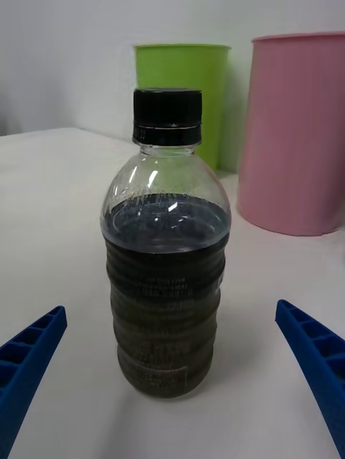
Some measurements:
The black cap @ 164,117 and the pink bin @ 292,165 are 25.9cm apart.
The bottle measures 6.0cm across.
